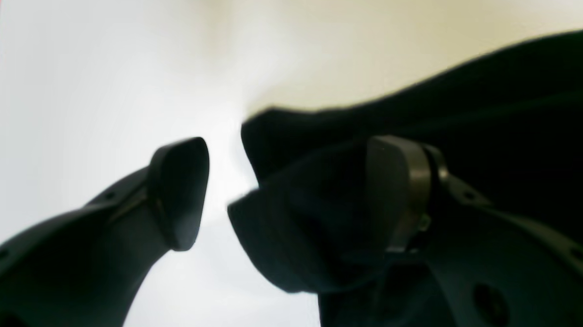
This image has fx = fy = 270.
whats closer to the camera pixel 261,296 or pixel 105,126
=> Pixel 261,296
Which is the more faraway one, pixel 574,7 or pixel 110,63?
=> Pixel 110,63
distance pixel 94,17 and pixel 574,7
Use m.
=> 0.316 metres
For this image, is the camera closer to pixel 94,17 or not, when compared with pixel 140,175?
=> No
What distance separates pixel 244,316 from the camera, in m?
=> 0.167 metres
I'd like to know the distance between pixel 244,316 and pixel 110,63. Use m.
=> 0.213 metres
